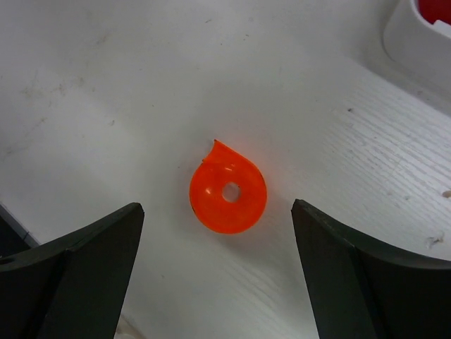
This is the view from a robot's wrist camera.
> would the round orange lego be more than 1 in across
yes
> How far from the camera would you say the round orange lego is? Tell me briefly.
The camera is separated from the round orange lego by 7.0 in.
